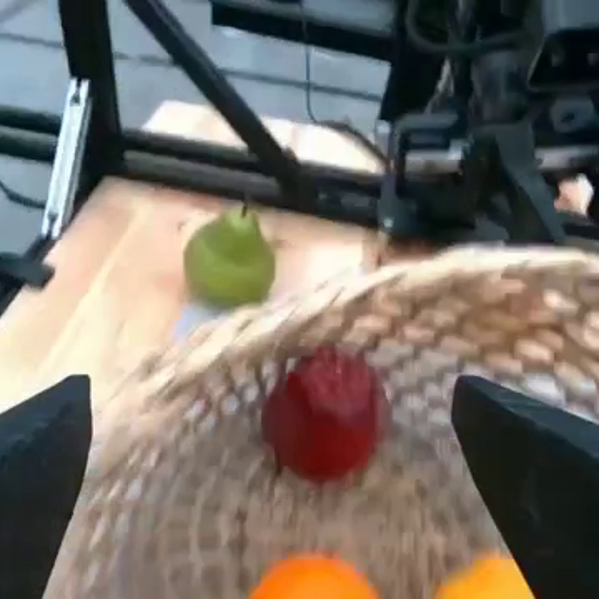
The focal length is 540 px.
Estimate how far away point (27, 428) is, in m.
0.08
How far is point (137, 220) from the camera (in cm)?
54.3
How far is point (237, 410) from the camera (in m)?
0.38
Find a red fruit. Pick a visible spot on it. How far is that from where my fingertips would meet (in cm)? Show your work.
Where the fingertips would meet: pixel (283, 394), depth ≈ 10.9 cm
Red fruit: pixel (323, 413), depth ≈ 30.5 cm
Forward = object depth − fingertip depth = 30.5 − 10.9 = 19.6 cm
Right of the fingertips ≈ 4.2 cm
Down from the fingertips ≈ 4.4 cm
Total distance = √(forward² + right² + down²) = √(19.6² + 4.2² + 4.4²) = 20.5 cm
